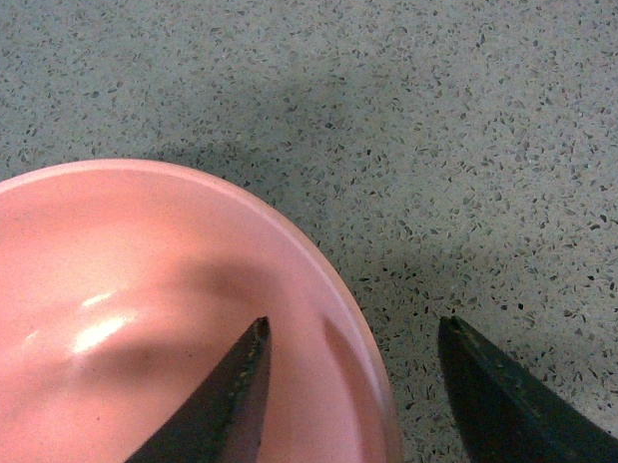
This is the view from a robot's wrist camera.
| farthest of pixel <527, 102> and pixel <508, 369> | pixel <527, 102> |
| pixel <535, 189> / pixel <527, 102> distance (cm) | 3.9 |
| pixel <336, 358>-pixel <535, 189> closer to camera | pixel <336, 358> |
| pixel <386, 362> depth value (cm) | 13.3 |
